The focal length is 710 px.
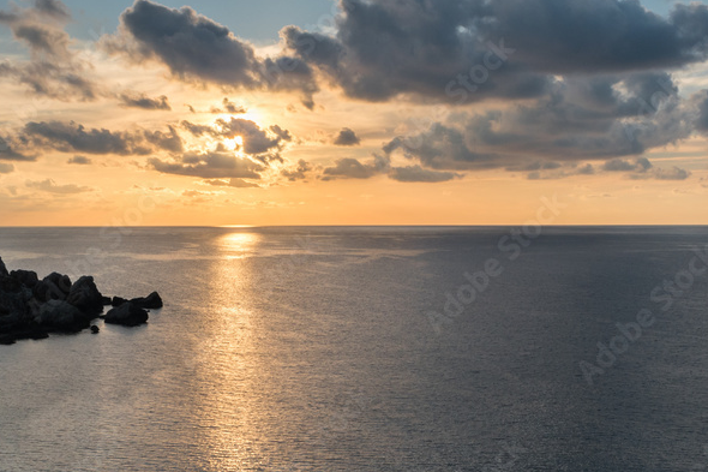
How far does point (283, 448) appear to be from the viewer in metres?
61.6

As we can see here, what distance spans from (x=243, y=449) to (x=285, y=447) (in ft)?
12.2

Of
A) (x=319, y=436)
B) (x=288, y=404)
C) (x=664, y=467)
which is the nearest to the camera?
(x=664, y=467)

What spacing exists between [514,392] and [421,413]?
1235 cm

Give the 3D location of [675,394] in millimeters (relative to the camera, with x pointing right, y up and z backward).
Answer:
(34035, -16937, -73527)

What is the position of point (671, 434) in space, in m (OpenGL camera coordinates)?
(28.07, -17.61, -61.00)

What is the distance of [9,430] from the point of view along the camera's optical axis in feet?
220

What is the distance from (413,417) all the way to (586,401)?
1832 cm

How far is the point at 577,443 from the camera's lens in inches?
2331

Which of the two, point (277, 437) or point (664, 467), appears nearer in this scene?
point (664, 467)

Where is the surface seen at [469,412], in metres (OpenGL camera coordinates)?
(11.51, -17.66, -68.92)

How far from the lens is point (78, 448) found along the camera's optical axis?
202 feet

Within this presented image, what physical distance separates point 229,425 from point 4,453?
19915 millimetres

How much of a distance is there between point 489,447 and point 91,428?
3806 cm

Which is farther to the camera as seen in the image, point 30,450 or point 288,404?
point 288,404

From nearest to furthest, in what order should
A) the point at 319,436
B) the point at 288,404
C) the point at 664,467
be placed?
the point at 664,467, the point at 319,436, the point at 288,404

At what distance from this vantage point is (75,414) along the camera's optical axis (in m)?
72.4

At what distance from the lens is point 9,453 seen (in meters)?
60.4

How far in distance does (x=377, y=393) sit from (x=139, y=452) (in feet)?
90.9

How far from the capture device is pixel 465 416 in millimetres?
67793

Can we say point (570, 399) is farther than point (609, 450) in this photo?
Yes

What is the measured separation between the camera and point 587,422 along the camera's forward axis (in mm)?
64808

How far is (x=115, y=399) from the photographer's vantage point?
3094 inches
